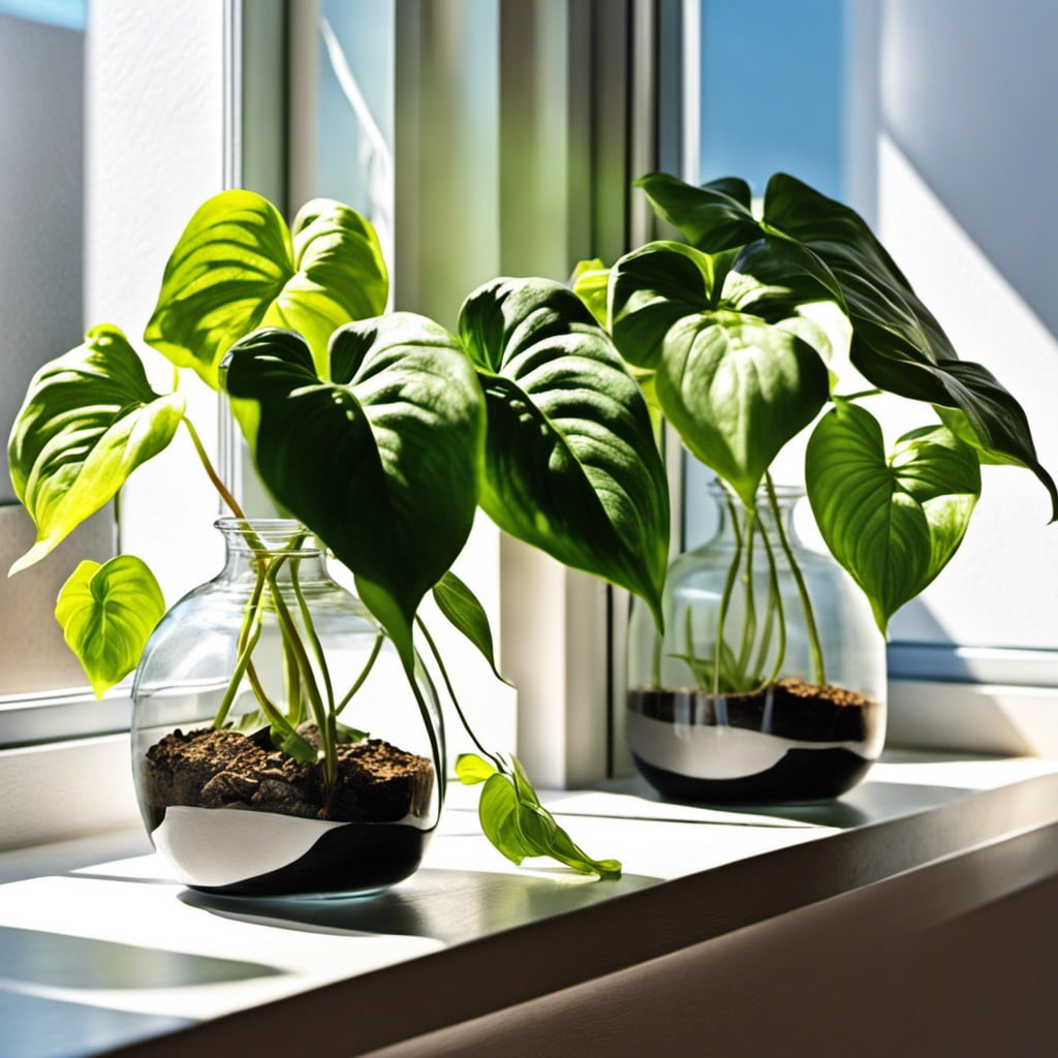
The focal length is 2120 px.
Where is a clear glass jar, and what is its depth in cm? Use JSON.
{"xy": [272, 721], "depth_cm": 97.8}
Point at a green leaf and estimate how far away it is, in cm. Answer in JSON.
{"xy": [567, 435], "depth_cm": 93.1}
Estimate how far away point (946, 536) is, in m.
1.138
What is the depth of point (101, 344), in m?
1.001
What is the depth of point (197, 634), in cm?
101.0
